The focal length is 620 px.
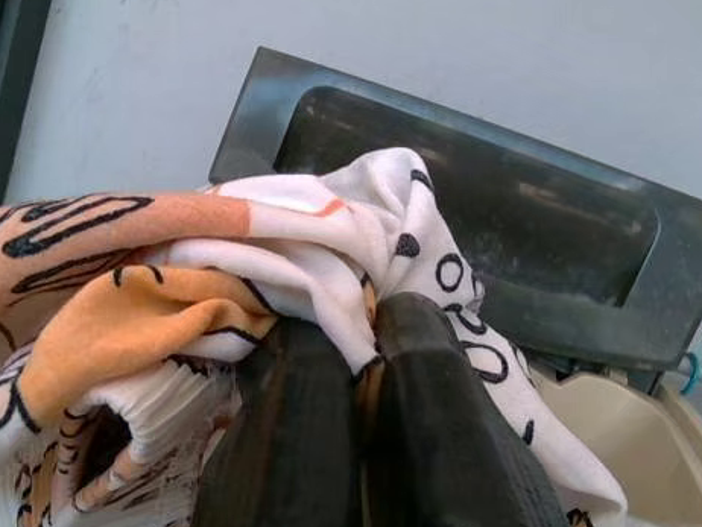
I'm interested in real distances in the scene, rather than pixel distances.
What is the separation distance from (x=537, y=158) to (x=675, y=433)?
0.241 m

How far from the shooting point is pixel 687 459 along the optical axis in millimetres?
452

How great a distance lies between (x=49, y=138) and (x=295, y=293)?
850mm

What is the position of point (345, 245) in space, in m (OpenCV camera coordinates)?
(-0.001, -0.002, 0.088)

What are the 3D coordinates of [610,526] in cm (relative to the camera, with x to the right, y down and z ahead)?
(4.3, 4.4, 10.4)

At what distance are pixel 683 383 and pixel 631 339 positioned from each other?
0.066 meters

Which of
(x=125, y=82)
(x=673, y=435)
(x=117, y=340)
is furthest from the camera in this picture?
(x=125, y=82)

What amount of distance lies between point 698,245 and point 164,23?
0.627m

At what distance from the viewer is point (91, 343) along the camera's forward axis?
0.070 m

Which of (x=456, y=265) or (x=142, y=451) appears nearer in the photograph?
(x=142, y=451)

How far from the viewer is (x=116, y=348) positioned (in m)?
0.070

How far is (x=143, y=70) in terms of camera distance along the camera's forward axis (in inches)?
30.29

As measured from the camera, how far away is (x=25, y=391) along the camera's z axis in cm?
6.8

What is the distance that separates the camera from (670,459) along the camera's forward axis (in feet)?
1.536

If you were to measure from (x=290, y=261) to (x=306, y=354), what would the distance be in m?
0.016

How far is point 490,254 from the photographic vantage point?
552 millimetres

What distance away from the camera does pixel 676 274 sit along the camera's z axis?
0.519m

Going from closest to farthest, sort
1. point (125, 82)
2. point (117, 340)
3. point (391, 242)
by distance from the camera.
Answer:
1. point (117, 340)
2. point (391, 242)
3. point (125, 82)

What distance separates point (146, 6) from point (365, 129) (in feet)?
1.276

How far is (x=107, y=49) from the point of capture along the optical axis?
0.772 m

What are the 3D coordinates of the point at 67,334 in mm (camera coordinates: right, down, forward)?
(-33, 8, 69)

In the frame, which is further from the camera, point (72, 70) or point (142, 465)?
point (72, 70)

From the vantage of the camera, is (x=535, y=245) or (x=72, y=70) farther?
(x=72, y=70)
